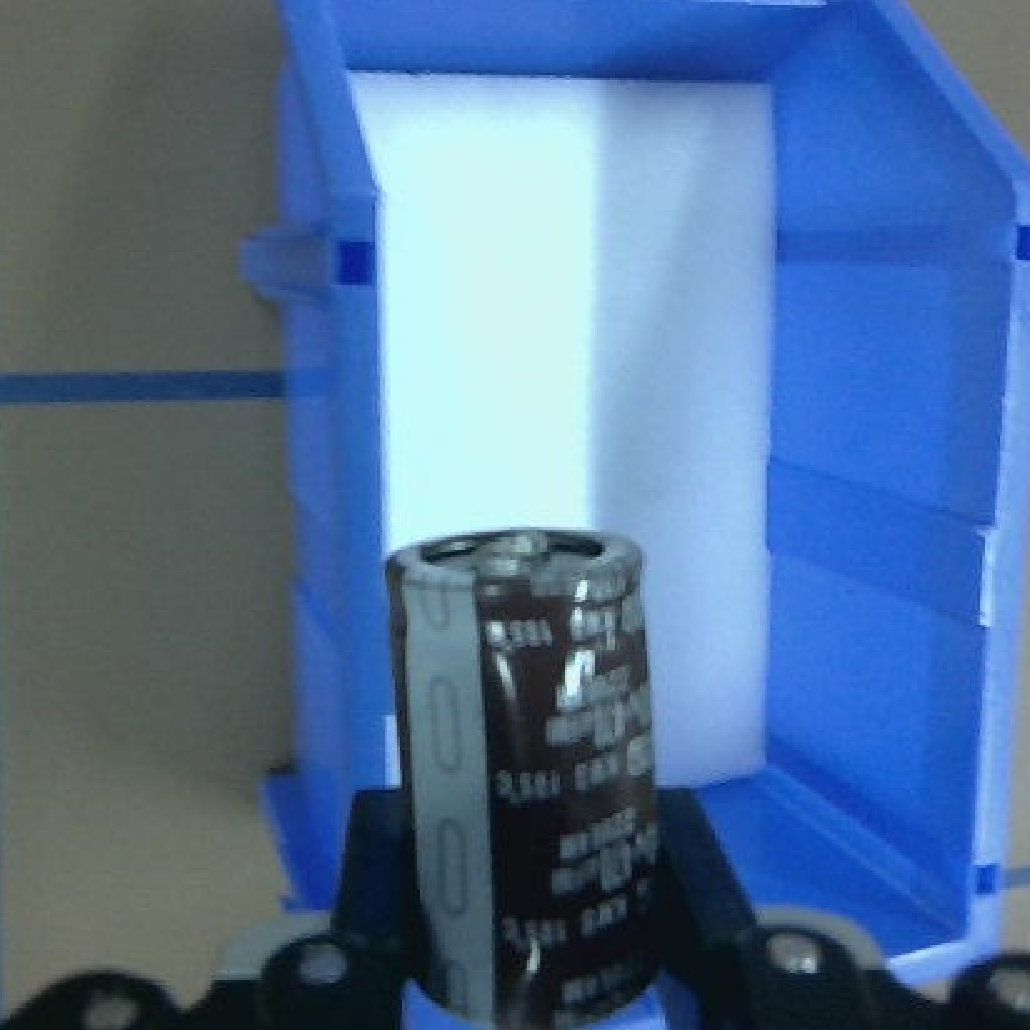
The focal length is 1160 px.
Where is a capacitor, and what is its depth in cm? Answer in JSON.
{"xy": [516, 623], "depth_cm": 12.7}
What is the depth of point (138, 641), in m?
0.39
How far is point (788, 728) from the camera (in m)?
0.44
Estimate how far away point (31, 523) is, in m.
0.38
